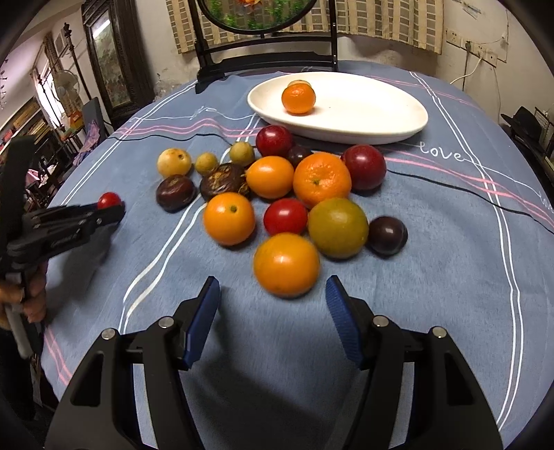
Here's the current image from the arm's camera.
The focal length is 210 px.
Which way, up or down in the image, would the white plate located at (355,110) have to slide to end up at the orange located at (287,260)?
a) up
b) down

b

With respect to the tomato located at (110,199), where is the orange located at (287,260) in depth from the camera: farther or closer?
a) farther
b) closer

b

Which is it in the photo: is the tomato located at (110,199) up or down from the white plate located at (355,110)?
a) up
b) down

b

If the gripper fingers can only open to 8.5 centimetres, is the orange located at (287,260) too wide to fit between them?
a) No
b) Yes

a

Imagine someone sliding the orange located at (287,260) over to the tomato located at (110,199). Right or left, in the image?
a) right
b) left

b

